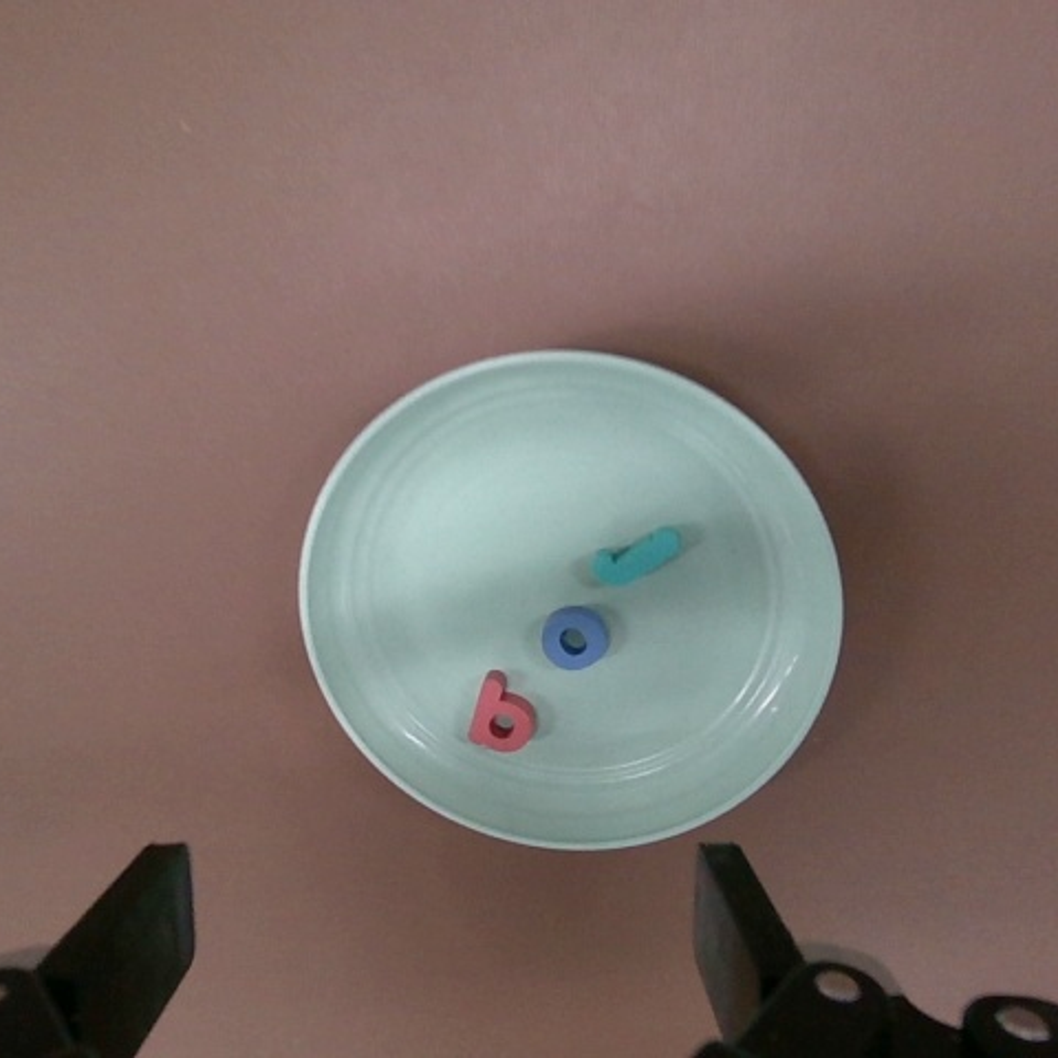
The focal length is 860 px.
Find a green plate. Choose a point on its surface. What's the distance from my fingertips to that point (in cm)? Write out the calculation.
Where the fingertips would meet: at (447, 861), depth ≈ 16.4 cm
Green plate: at (428, 510), depth ≈ 32.3 cm
Forward = object depth - fingertip depth = 32.3 - 16.4 = 15.9 cm
Right of the fingertips ≈ -1.7 cm
Down from the fingertips ≈ -7.3 cm
Total distance = √(forward² + right² + down²) = √(15.9² + (-1.7)² + (-7.3)²) = 17.6 cm
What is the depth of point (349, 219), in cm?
29.7
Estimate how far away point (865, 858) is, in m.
0.354
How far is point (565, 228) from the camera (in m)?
0.289
